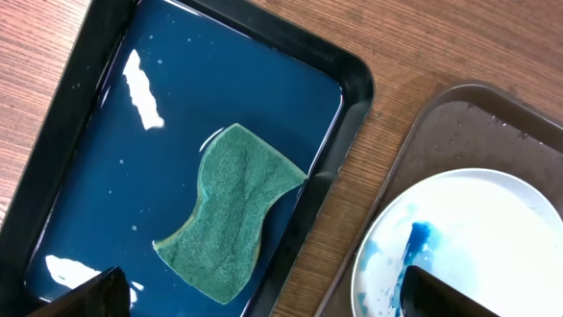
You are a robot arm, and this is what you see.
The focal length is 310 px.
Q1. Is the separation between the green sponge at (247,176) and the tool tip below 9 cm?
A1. No.

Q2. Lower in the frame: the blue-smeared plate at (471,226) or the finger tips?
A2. The finger tips.

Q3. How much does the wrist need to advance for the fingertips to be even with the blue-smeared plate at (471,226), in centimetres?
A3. About 14.4 cm.

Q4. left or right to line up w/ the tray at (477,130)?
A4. Right.

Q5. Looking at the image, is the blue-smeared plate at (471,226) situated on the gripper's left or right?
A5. Right.

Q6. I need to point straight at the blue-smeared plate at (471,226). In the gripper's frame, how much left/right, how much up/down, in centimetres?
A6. Right 17.3 cm, down 8.2 cm.

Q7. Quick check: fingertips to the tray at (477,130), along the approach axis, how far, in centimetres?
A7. About 17.6 cm.

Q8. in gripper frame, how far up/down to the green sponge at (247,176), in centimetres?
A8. Down 2.4 cm.

